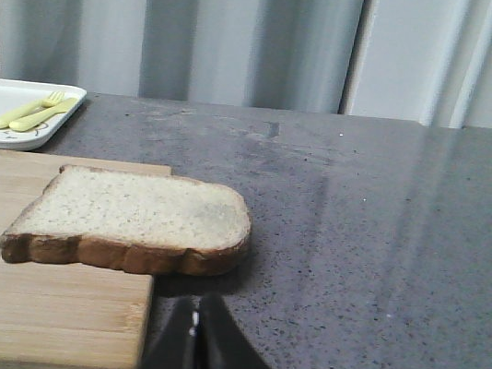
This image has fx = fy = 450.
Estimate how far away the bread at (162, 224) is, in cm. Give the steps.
Real size ≈ 13.7 cm
Endpoints: (22, 212), (250, 232)
Apparent size = √((250 - 22)² + (232 - 212)²) = 229 px
Distance from the camera = focal length × real size / apparent size = 450 × 13.7 / 229 = 26.9 cm
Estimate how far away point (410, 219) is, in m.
0.389
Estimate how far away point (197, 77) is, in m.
0.732
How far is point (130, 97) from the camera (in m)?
0.714
